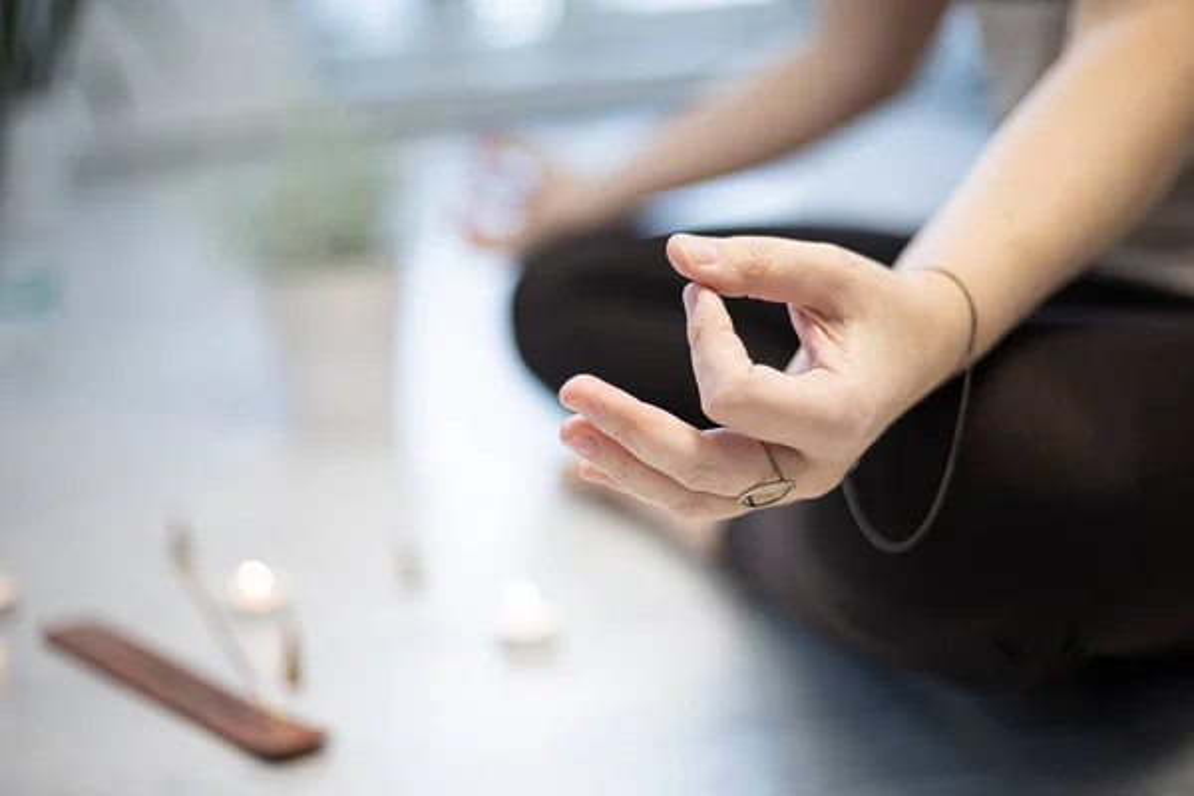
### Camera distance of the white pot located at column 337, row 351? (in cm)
231.7 cm

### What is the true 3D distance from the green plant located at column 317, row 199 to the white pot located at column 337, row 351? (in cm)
14.0 cm

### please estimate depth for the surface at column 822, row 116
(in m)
2.072 m

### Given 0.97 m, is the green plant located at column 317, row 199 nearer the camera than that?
nope

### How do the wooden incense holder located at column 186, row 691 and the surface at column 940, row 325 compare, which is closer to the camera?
the surface at column 940, row 325

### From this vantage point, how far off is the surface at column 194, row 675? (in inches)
70.2 in

